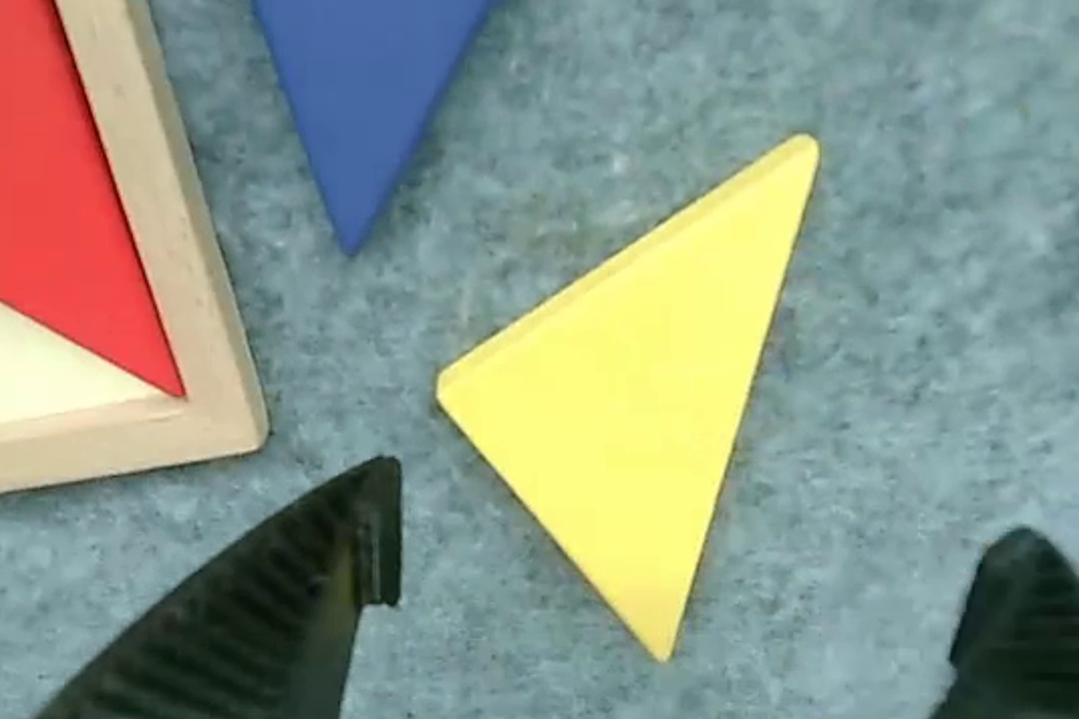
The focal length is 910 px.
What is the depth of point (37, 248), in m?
0.138
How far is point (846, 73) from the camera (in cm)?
13.3
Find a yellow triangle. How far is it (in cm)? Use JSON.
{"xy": [649, 385], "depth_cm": 14.5}
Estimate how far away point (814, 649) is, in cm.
17.1
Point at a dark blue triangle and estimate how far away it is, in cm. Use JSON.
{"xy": [385, 15], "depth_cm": 12.4}
